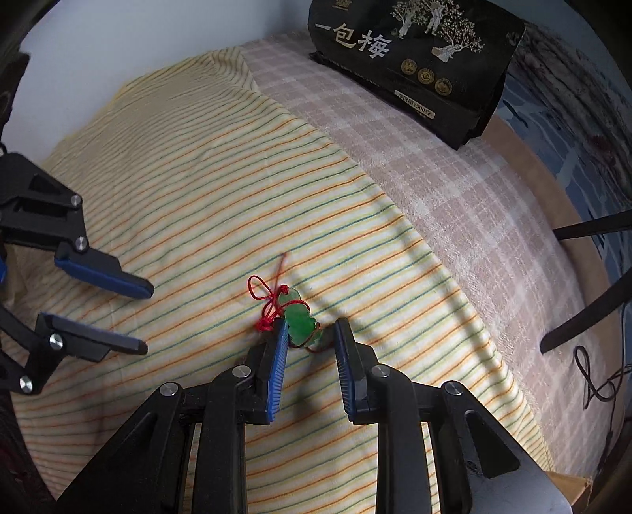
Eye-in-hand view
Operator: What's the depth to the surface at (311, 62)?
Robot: Estimated at 228 mm.
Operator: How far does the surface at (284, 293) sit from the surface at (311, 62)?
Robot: roughly 285 mm
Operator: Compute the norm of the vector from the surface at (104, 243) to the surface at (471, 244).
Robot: Straight line: 266 mm.
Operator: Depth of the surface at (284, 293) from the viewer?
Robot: About 126 mm from the camera.
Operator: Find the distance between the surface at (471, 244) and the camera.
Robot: Estimated at 140 mm.
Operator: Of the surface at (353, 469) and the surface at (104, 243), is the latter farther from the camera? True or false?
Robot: True
